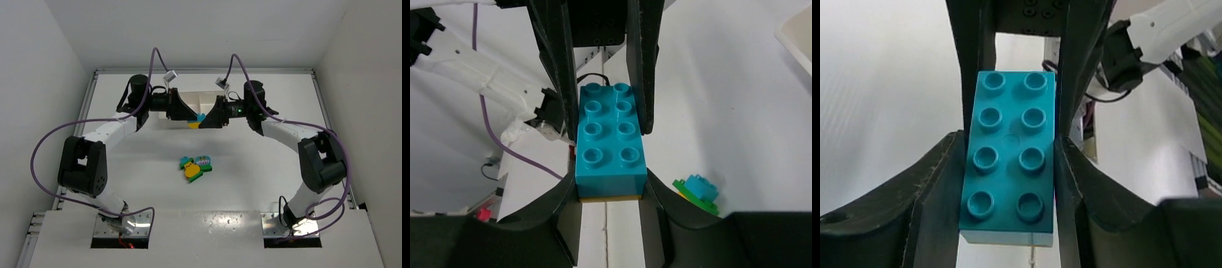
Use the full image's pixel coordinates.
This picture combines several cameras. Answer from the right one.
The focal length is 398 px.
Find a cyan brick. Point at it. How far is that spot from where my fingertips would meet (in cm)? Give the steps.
Where the fingertips would meet: pixel (1008, 143), depth ≈ 14.9 cm
Cyan brick: pixel (1008, 154), depth ≈ 14.1 cm
Ahead = object depth − fingertip depth = 14.1 − 14.9 = -0.8 cm
Right of the fingertips ≈ 0.1 cm
Down from the fingertips ≈ 0.3 cm
Total distance = √(ahead² + right² + down²) = √((-0.8)² + 0.1² + 0.3²) = 0.9 cm
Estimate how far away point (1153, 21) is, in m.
0.509
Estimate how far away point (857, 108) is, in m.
0.385
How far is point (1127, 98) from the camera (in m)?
0.841
